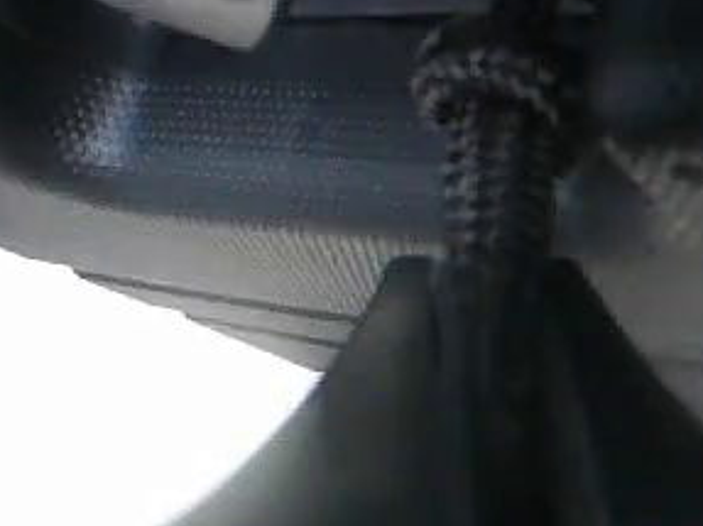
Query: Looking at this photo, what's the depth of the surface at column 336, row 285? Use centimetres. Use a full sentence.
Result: The distance between the lens and the surface at column 336, row 285 is 20.6 cm.
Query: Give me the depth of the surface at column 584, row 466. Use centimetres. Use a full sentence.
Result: The camera sees the surface at column 584, row 466 at a depth of 7.9 cm.
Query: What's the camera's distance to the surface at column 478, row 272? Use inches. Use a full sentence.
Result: The range from the camera to the surface at column 478, row 272 is 4.4 in.
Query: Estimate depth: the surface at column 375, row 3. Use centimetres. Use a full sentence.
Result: The surface at column 375, row 3 has a depth from the camera of 15.6 cm.
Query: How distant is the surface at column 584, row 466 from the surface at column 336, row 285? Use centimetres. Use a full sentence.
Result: The direct distance between the surface at column 336, row 285 and the surface at column 584, row 466 works out to 12.8 cm.
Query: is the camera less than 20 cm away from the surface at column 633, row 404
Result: Yes.
